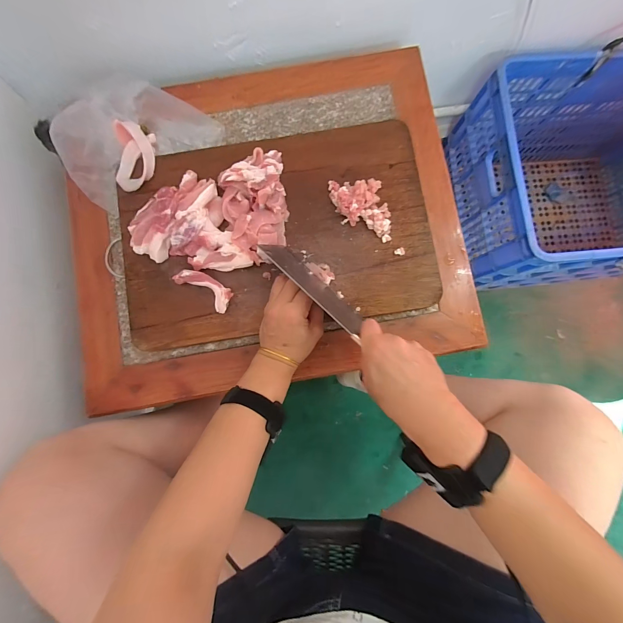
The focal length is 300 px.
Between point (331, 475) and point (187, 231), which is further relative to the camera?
point (331, 475)

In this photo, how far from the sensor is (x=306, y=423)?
90.9 cm

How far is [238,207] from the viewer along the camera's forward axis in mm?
429

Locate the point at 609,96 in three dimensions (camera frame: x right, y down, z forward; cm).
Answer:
(72.3, -52.3, 72.1)

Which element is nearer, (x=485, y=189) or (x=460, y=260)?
(x=460, y=260)

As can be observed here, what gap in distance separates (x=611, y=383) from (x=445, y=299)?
0.868 metres

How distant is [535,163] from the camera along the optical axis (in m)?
0.986

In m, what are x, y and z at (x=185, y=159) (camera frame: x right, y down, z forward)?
(-0.198, -0.239, 0.468)

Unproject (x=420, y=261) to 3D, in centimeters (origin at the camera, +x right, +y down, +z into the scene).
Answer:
(16.1, -7.3, 43.9)

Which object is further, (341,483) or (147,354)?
(341,483)

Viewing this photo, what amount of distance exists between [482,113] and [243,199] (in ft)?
1.918

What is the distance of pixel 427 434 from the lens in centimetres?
27.7

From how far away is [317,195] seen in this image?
1.482 feet

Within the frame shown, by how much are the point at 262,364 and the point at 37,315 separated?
0.471m

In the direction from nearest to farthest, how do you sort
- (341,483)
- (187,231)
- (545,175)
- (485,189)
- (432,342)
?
(187,231)
(432,342)
(485,189)
(341,483)
(545,175)

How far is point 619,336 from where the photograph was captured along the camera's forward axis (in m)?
0.942

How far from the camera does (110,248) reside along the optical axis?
485mm

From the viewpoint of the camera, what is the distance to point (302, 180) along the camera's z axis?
0.455 m

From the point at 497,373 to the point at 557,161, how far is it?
73.8cm

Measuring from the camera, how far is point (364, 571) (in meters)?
0.406

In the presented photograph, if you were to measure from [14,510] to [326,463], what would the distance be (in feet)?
2.313

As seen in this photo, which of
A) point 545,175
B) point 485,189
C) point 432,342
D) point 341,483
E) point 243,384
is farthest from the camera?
point 545,175

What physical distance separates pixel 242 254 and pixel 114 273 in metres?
0.229
